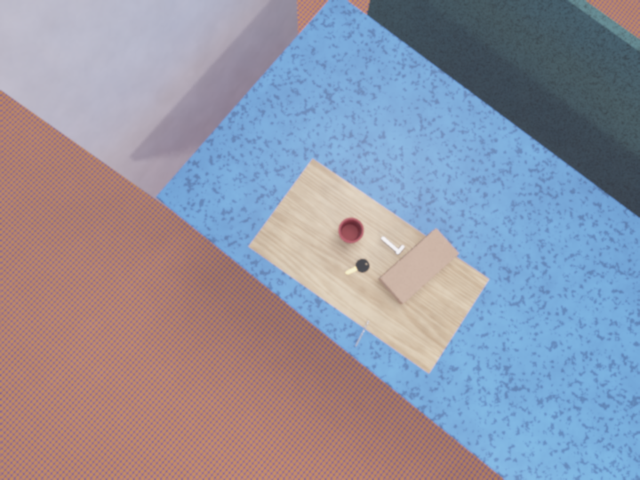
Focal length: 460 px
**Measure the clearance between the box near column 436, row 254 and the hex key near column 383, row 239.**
0.7 cm.

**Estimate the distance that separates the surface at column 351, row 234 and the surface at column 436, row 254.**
15.6 cm.

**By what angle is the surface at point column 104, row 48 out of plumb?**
0 degrees.

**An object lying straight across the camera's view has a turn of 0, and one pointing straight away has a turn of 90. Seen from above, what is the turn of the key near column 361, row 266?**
44 degrees.

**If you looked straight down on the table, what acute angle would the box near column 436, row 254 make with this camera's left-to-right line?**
41 degrees.

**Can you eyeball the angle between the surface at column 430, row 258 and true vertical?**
90 degrees.

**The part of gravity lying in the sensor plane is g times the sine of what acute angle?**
8 degrees.

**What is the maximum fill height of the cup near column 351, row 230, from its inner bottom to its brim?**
2.7 cm.

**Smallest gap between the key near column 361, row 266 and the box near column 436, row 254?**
2.3 cm.

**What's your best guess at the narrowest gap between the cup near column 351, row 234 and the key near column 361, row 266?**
3.3 cm.

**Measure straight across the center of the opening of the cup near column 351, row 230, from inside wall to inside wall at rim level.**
3.8 cm.

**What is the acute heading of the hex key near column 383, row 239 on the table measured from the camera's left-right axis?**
41 degrees.

